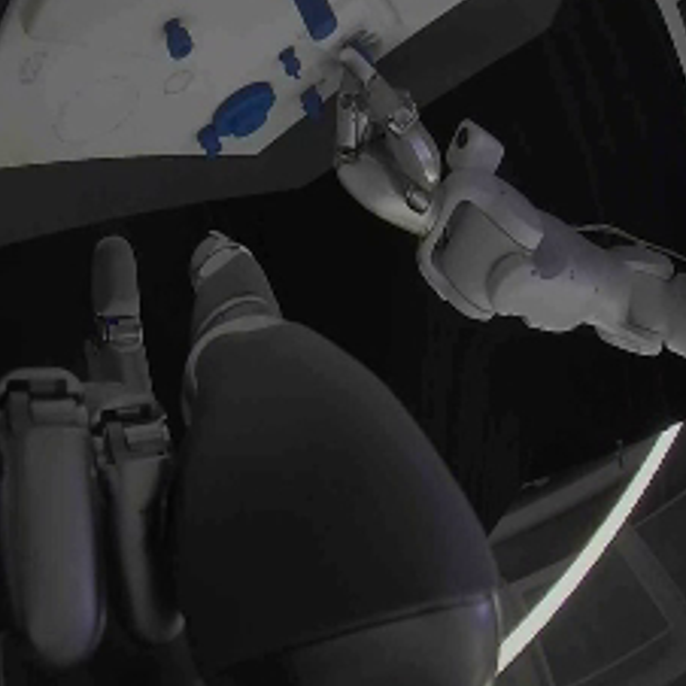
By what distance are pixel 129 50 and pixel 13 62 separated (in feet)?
0.20

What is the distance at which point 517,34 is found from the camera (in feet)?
1.97

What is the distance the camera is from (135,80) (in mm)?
212

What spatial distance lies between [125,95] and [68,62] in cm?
6.2

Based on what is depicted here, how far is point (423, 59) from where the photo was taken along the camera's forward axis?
50.5 centimetres

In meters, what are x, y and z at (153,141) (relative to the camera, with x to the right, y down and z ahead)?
(-0.152, -0.139, 0.300)

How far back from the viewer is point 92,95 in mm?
197

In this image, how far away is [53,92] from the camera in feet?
0.56

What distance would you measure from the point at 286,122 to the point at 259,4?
252 millimetres

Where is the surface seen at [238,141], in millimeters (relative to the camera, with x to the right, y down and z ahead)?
(-107, -179, 419)

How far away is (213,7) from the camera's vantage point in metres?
0.18

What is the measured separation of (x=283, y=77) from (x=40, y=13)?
0.25m

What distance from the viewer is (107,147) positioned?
0.26 metres

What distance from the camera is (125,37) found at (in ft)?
0.52

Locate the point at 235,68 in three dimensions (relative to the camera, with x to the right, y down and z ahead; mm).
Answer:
(-72, -168, 276)

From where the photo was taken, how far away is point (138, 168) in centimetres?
33.5
